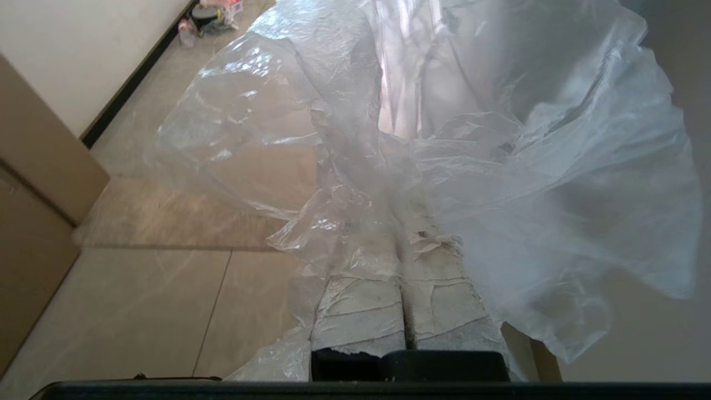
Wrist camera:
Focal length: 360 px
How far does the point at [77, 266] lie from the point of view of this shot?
Approx. 89.7cm
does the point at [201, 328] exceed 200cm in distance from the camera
No
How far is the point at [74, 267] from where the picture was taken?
Approx. 89.5cm
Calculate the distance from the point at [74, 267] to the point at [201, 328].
Approx. 40.8cm
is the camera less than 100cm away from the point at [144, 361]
Yes
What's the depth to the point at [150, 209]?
Approx. 100.5cm
